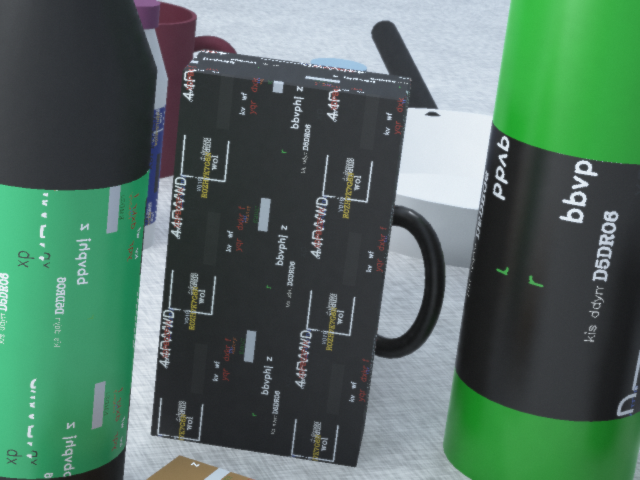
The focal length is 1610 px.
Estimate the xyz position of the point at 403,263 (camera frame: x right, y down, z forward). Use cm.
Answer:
(5.1, 1.4, 97.8)

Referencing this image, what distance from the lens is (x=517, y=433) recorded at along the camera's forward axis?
693 mm

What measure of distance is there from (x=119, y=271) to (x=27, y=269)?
3.5 centimetres

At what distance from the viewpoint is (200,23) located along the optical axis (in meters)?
1.590

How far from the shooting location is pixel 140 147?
56.8 centimetres

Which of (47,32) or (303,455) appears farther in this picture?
(303,455)

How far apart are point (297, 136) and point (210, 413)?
5.23 inches

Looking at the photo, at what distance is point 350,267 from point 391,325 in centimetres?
20.1

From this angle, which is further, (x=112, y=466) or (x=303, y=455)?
(x=303, y=455)

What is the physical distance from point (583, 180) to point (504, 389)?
100 mm

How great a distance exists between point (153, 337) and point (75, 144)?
29.0cm

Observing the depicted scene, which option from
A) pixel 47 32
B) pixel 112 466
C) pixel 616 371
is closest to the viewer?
pixel 47 32

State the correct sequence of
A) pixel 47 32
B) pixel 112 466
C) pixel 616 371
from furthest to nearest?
1. pixel 616 371
2. pixel 112 466
3. pixel 47 32

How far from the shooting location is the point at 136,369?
30.87 inches

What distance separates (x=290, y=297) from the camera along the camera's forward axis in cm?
68.9

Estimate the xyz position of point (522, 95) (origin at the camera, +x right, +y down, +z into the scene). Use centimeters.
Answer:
(8.3, -5.9, 66.2)

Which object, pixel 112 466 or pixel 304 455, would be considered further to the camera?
pixel 304 455

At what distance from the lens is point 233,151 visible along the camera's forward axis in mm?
672

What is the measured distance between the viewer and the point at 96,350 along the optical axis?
0.579 m

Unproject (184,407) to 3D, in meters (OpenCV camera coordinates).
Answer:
(-0.060, 0.074, 0.711)

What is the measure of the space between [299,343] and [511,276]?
96mm

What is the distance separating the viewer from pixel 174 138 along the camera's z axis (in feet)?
3.559

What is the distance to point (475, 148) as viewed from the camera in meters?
1.164
